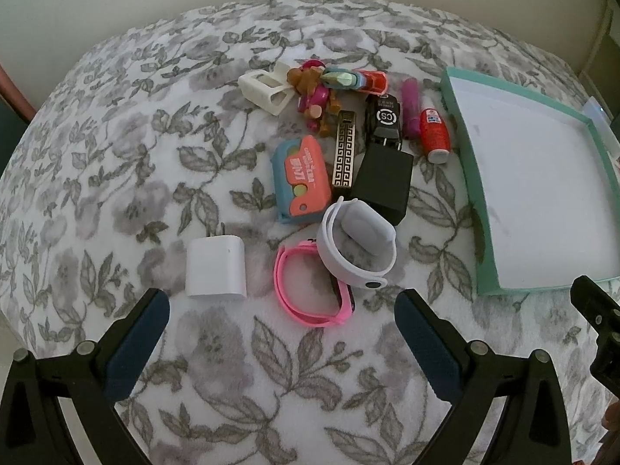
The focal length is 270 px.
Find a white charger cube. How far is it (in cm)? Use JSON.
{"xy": [215, 272], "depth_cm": 17.7}
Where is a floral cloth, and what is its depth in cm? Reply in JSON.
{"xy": [147, 150], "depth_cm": 27.3}
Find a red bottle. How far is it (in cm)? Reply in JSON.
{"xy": [434, 132], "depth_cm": 20.2}
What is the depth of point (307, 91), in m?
0.24
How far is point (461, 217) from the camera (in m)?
0.19
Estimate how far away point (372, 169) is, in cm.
18.5
